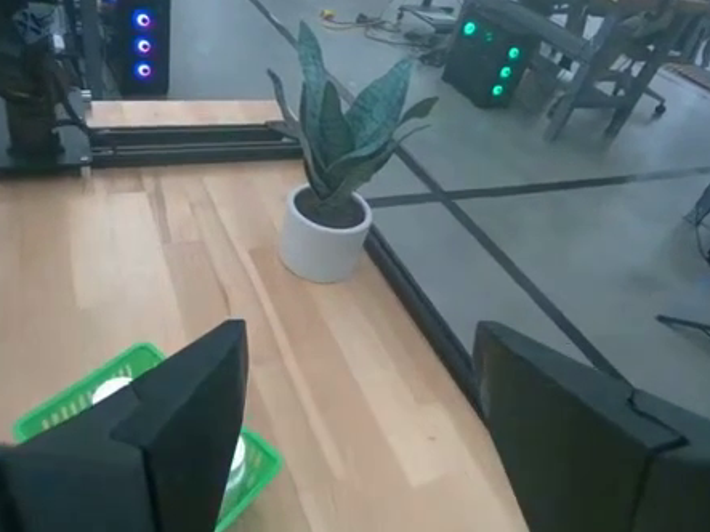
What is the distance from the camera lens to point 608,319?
2132 millimetres

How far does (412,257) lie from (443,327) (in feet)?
5.157

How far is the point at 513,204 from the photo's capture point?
2649 mm

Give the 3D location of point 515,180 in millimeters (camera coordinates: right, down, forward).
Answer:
(847, -456, 2850)

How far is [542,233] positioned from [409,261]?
0.793 m

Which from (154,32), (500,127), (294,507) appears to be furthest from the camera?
(500,127)

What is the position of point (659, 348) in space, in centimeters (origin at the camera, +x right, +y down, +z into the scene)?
(115.7, 31.6, 207.3)

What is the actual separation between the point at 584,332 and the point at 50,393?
1.974m

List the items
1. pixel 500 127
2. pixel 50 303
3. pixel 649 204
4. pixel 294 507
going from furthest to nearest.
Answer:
pixel 500 127 > pixel 649 204 > pixel 50 303 > pixel 294 507

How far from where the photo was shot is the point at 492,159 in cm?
299.6

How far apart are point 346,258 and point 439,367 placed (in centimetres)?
15.4

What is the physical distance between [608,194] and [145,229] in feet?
9.583

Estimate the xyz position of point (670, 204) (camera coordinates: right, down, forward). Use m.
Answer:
(1.762, -0.345, 3.058)

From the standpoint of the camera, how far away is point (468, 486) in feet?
1.463

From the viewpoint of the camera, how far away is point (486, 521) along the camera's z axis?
426mm

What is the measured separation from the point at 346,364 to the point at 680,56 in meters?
5.027

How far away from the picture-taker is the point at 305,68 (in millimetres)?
526

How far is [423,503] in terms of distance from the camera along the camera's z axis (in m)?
0.422

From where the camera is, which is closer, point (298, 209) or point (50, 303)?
point (50, 303)

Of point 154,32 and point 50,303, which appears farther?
point 154,32

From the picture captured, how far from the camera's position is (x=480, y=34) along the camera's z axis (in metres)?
3.522

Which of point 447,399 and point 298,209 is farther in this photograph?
point 298,209

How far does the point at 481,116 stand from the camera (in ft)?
11.312
